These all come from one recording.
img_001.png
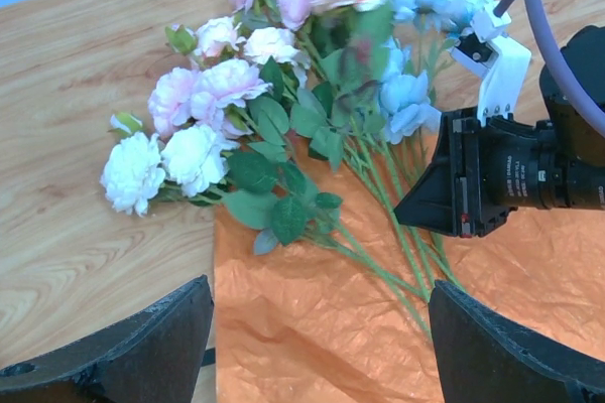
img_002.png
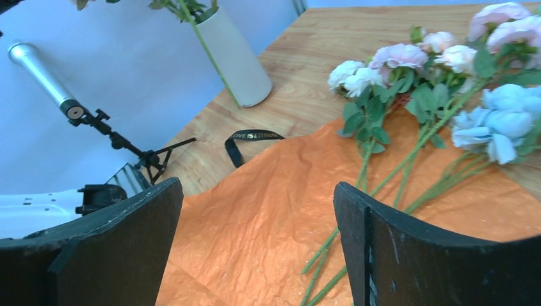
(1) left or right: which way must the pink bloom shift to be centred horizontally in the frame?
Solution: left
